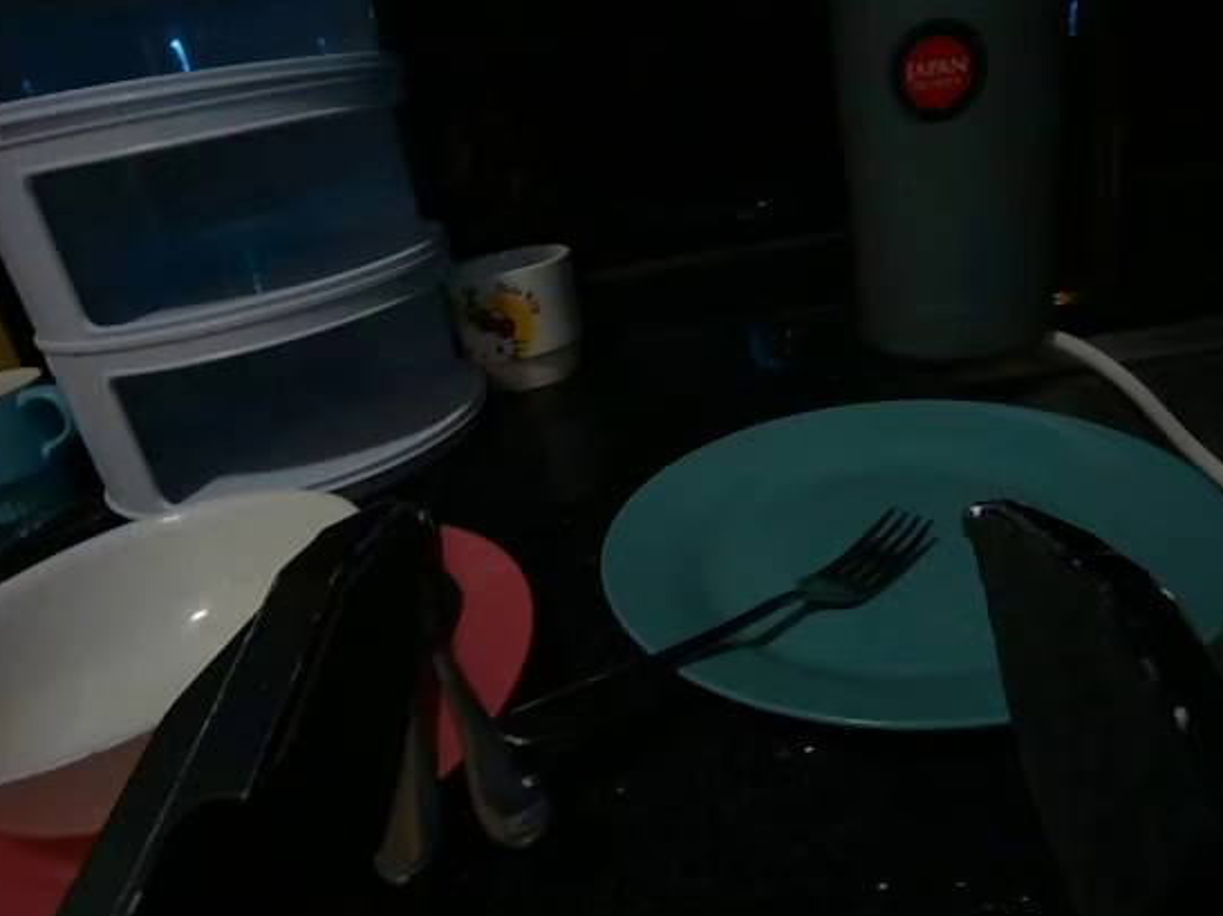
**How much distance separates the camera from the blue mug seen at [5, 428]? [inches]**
20.8 inches

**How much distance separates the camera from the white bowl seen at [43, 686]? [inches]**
12.3 inches

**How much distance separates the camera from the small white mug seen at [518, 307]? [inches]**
22.6 inches

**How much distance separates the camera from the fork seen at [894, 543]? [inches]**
13.4 inches

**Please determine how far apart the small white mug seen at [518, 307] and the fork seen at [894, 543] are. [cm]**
31.3 centimetres

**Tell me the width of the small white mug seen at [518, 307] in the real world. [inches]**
3.0 inches

